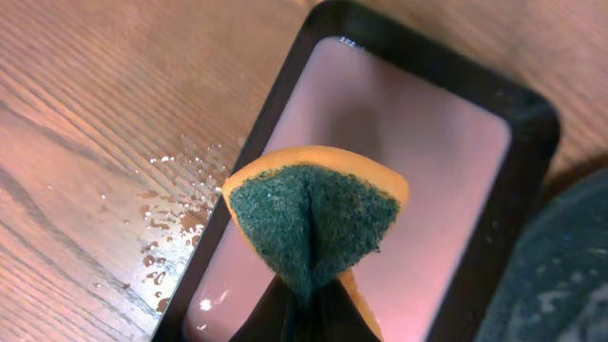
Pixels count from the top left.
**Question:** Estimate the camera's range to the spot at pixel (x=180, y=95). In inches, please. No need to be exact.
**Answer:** 9

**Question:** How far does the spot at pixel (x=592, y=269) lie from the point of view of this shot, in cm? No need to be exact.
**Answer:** 24

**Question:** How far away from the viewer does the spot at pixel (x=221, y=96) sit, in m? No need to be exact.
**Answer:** 0.23

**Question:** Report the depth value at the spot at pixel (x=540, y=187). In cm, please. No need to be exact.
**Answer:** 20

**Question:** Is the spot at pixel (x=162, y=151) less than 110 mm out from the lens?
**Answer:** No

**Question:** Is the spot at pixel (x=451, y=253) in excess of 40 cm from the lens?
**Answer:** No

